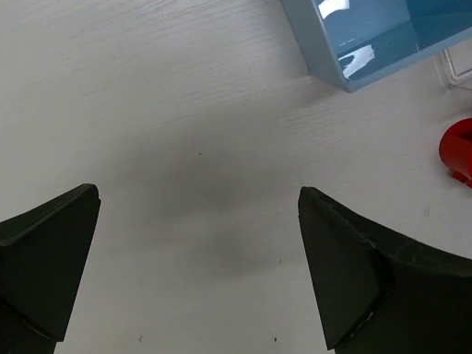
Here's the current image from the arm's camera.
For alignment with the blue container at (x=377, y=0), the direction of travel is right.
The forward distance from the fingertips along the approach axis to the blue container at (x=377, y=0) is 134 millimetres.
